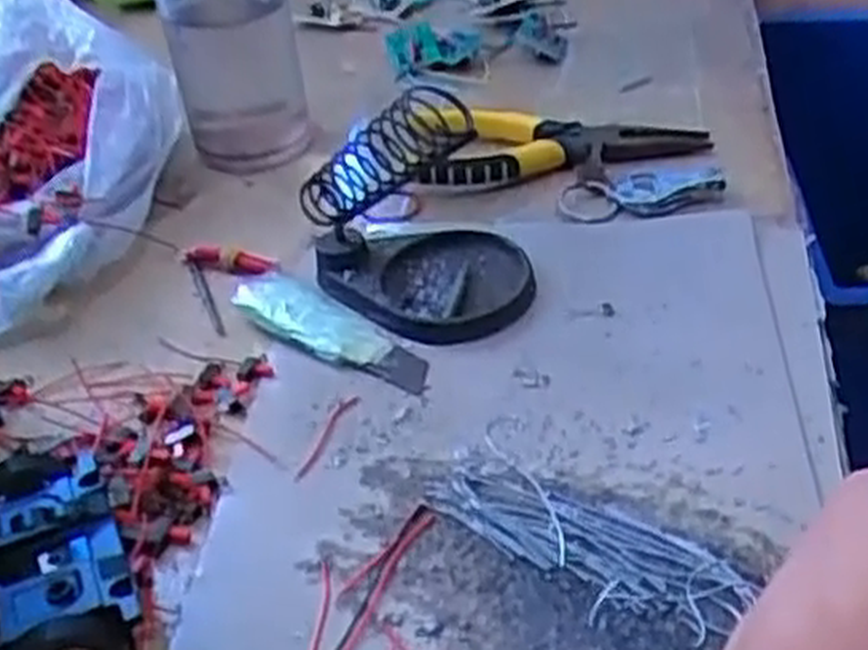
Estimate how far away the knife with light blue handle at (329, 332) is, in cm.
45.4
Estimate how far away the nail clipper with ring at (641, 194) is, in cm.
53.4
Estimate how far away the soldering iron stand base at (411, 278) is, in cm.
47.3
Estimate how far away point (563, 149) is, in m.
0.552
